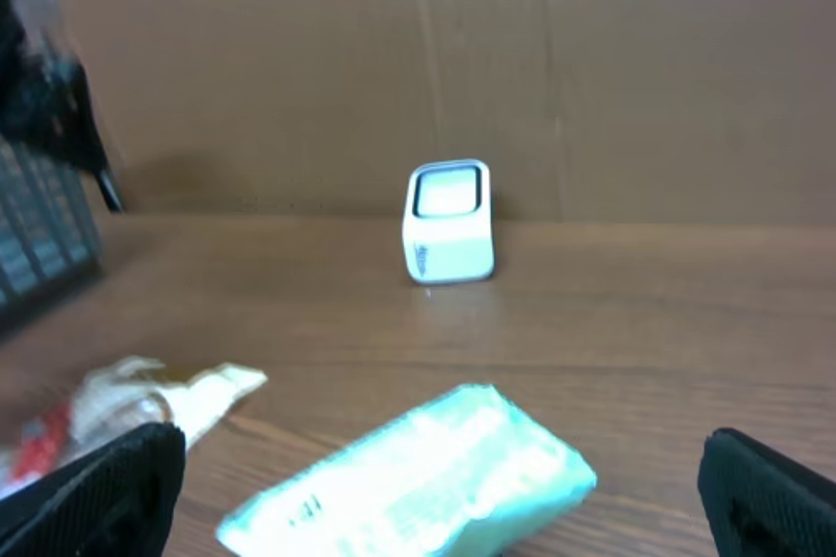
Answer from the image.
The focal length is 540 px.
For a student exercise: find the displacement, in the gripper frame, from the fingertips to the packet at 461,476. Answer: 0.2 inches to the right / 3.5 inches down / 3.1 inches forward
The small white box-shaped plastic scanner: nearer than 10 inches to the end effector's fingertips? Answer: no
